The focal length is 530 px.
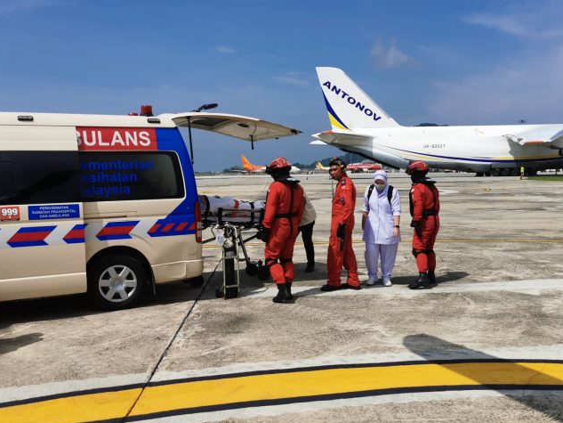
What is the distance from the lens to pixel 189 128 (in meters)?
7.85

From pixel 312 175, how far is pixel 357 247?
6762 centimetres

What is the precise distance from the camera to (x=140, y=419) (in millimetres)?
3716

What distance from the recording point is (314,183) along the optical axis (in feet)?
149

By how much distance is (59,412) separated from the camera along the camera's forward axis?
3894 millimetres

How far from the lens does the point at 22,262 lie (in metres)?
6.13

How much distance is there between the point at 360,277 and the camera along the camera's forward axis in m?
8.43

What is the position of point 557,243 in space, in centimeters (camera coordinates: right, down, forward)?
(588, 68, 1095)

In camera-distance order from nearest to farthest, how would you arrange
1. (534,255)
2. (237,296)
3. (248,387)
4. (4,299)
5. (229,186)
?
(248,387) → (4,299) → (237,296) → (534,255) → (229,186)

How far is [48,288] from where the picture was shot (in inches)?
246

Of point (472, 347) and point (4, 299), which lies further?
point (4, 299)

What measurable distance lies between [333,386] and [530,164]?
4790cm

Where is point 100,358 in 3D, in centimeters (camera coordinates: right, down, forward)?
(-169, 138, 502)

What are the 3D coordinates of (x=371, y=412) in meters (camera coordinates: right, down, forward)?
(0.63, 1.41, 3.65)

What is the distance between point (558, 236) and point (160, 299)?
30.7ft

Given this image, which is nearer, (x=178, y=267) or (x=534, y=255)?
(x=178, y=267)

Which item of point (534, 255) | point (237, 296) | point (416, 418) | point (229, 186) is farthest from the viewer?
point (229, 186)

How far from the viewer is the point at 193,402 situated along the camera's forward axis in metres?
3.96

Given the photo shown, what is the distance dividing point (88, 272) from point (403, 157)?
1620 inches

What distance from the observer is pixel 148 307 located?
687 cm

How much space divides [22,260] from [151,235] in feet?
4.73

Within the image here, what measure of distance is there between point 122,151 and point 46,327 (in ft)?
7.31
